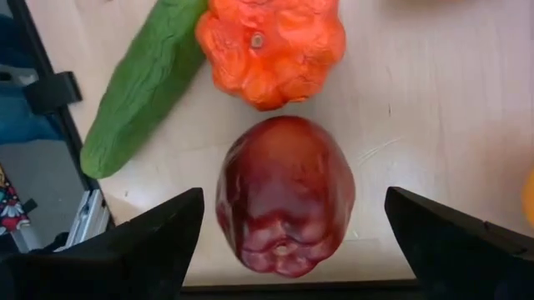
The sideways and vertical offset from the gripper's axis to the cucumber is 4 inches to the left and 1 inch up.
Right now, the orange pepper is 3 inches from the gripper tips.
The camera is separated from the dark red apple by 4 inches.
